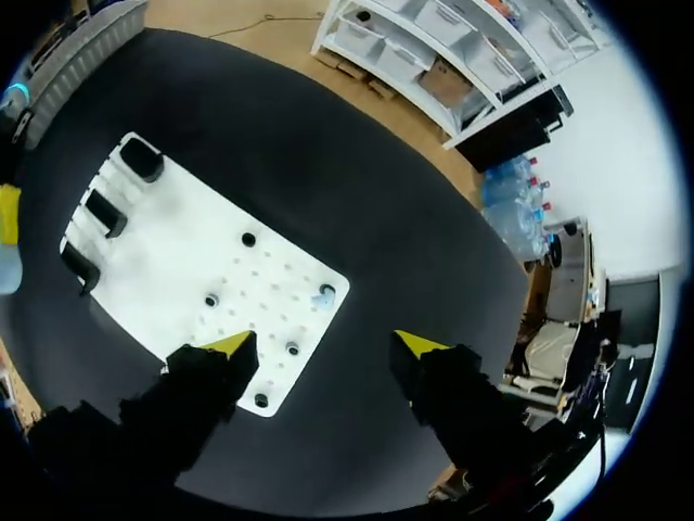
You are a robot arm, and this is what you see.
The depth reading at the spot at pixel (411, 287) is 0.243 m.
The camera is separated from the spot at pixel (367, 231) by 0.231 m.
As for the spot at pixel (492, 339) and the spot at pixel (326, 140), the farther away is the spot at pixel (492, 339).
